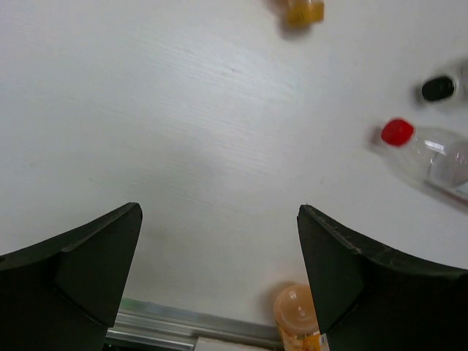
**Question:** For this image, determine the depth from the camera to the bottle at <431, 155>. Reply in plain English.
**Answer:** Its depth is about 37.5 centimetres.

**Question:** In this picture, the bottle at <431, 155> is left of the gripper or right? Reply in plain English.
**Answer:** The bottle at <431, 155>? right.

